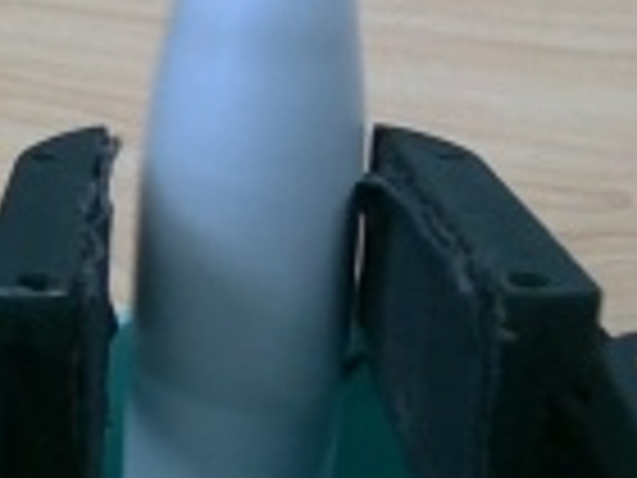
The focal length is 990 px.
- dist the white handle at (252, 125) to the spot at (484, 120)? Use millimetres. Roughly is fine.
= 212
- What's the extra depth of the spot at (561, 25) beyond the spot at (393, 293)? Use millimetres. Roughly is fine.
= 228
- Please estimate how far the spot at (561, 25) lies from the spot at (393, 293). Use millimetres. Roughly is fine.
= 249
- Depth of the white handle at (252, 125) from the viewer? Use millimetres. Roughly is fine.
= 90
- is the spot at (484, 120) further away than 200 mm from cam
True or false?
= True
